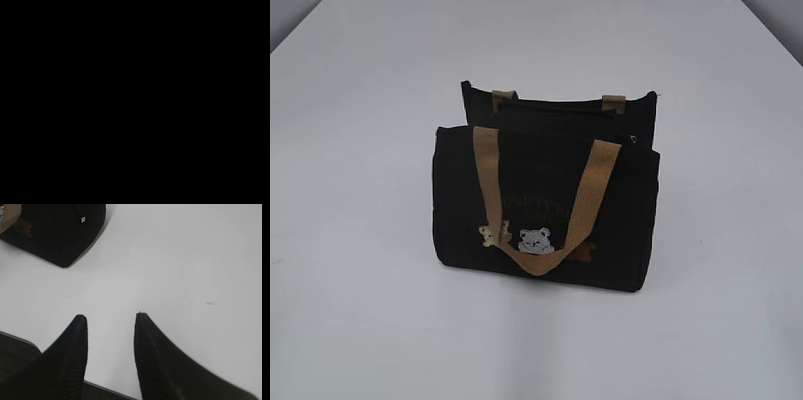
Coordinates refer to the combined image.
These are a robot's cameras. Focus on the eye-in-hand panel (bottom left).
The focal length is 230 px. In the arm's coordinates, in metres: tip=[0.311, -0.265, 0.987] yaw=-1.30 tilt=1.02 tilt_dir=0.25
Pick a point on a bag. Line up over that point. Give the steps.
Bag: pixel (57, 219)
Spot straight below the gripper: (105, 395)
Gap right in the picture ≈ -0.077 m
Gap up in the picture ≈ 0.243 m
Picture right, in the arm's axes = (cos(yaw), sin(yaw)) = (cos(-1.30), sin(-1.30)) = (0.267, -0.964)
Picture up, in the arm's axes = (-sin(yaw), cos(yaw)) = (0.964, 0.267)
Move = gap right × picture right + gap up × picture up = -0.077 × (0.267, -0.964) + 0.243 × (0.964, 0.267) = (0.214, 0.139) m
New position = tip + move = (0.311, -0.265) + (0.214, 0.139) = (0.525, -0.126) m
Distance to move = √(0.214² + 0.139²) = 0.255 m
Lined up to begin with (within 0.02 m)? 0.255 ≥ 0.02, so no
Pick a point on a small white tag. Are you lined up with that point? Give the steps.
Small white tag: pixel (83, 219)
Spot straight below the gripper: (105, 395)
Gap right in the picture ≈ -0.040 m
Gap up in the picture ≈ 0.267 m
Picture right, in the arm's axes = (cos(yaw), sin(yaw)) = (cos(-1.30), sin(-1.30)) = (0.267, -0.964)
Picture up, in the arm's axes = (-sin(yaw), cos(yaw)) = (0.964, 0.267)
Move = gap right × picture right + gap up × picture up = -0.040 × (0.267, -0.964) + 0.267 × (0.964, 0.267) = (0.247, 0.110) m
New position = tip + move = (0.311, -0.265) + (0.247, 0.110) = (0.558, -0.155) m
Distance to move = √(0.247² + 0.110²) = 0.270 m
Lined up (within 0.02 m)? 0.270 ≥ 0.02, so no
